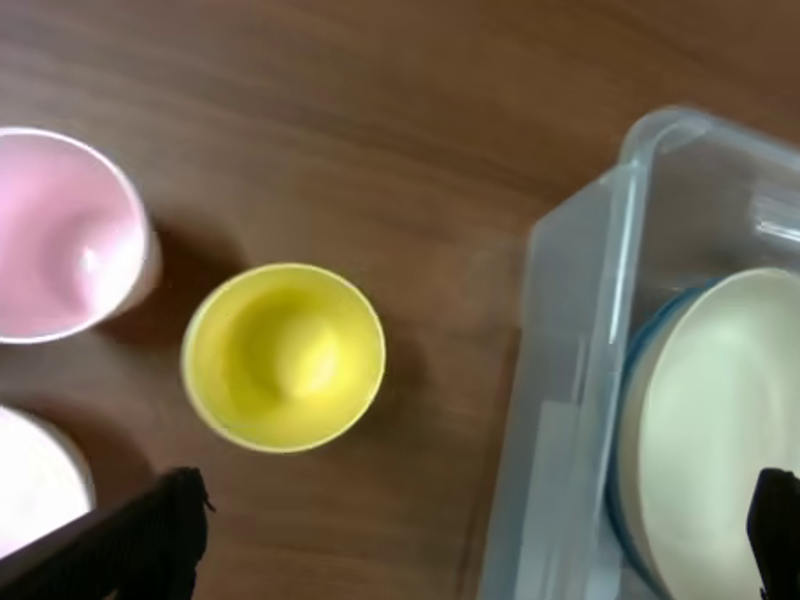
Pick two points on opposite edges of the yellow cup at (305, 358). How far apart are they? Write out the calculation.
Physical size ≈ 7.9 cm
Edges: (181, 358), (385, 358)
Size in pixels = 385 - 181 = 204 px
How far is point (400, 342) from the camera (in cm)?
32.8
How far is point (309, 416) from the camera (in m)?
0.270
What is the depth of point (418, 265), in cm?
33.5
